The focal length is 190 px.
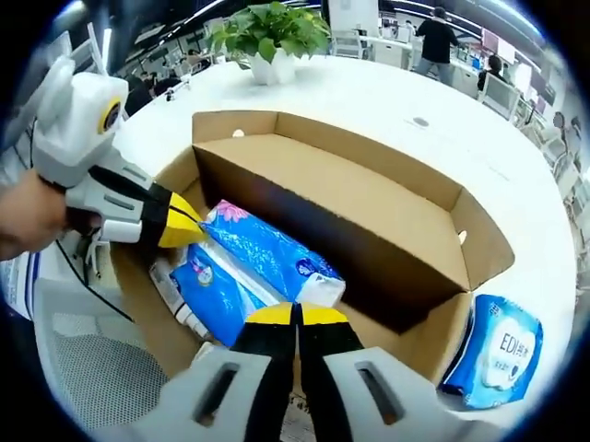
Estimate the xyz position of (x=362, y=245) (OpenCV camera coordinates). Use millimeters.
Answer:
(44, 18, 122)

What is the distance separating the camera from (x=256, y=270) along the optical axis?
0.445 ft

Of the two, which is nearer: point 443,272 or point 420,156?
point 443,272

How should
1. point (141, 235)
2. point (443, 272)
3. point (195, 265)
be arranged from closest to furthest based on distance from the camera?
point (443, 272) → point (141, 235) → point (195, 265)

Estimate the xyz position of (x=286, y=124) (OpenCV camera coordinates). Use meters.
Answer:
(-0.015, -0.149, 0.287)

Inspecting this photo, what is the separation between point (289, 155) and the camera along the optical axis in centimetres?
21.0

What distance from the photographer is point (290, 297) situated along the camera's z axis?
0.122 m

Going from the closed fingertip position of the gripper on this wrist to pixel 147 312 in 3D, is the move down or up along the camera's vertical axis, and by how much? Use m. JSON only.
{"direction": "down", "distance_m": 0.027}

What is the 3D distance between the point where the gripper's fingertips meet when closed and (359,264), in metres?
0.043

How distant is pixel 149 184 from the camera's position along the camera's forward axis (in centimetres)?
13.4

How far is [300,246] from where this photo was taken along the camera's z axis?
149mm

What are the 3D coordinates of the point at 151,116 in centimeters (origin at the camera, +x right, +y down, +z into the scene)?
(-70.3, -49.5, 65.6)

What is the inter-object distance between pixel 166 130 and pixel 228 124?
0.430 meters

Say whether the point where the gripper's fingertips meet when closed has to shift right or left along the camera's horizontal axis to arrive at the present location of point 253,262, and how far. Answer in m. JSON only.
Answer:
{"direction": "left", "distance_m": 0.042}

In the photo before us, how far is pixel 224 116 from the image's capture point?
0.709 ft

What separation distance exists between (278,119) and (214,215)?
8.18 inches

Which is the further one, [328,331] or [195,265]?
[195,265]

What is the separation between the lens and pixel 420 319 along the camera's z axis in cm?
11.4

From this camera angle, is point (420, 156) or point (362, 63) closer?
point (420, 156)

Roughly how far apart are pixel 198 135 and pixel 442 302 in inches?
11.33

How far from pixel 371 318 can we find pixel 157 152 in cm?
56.2

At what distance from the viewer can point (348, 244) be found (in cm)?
13.1

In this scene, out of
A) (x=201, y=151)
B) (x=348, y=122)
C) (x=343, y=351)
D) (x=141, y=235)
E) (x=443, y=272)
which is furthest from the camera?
(x=348, y=122)

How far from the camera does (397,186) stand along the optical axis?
0.212 meters

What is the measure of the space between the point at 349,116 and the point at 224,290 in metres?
0.375

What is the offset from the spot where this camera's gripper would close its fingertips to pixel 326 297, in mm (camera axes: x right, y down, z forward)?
(11, 3, 3)

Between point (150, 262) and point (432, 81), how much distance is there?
1.072 metres
